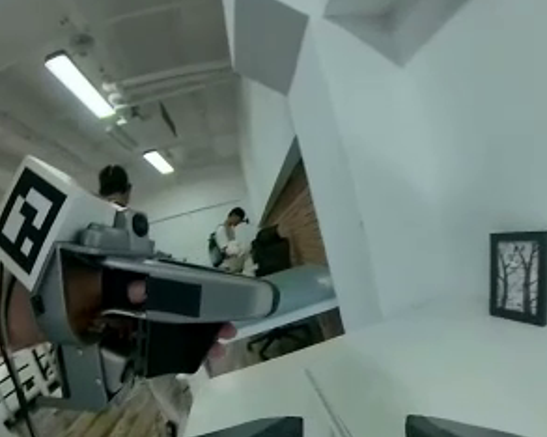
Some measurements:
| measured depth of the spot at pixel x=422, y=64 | 53 cm. |
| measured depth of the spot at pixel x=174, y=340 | 20 cm. |
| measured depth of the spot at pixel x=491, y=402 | 20 cm. |
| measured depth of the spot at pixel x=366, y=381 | 33 cm. |
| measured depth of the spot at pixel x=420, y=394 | 26 cm. |
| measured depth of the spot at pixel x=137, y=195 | 450 cm. |
